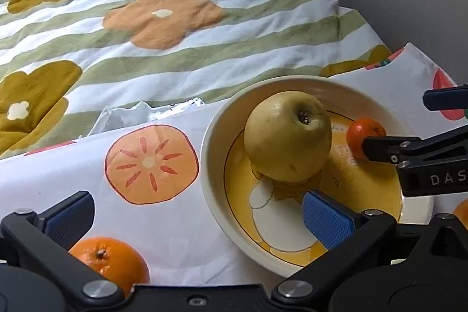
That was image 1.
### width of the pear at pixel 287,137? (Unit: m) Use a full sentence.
The true width of the pear at pixel 287,137 is 0.070 meters.

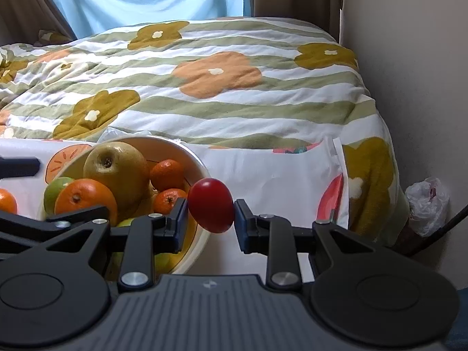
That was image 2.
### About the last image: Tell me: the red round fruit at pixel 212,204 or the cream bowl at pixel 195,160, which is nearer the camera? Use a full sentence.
Between the red round fruit at pixel 212,204 and the cream bowl at pixel 195,160, the one that comes first in depth is the red round fruit.

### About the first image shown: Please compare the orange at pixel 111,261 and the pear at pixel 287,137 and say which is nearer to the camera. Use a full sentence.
The nearer to the camera, of the orange at pixel 111,261 and the pear at pixel 287,137, is the orange.

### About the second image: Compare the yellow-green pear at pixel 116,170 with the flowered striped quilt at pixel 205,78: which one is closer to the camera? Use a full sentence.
Out of the yellow-green pear at pixel 116,170 and the flowered striped quilt at pixel 205,78, closest to the camera is the yellow-green pear.

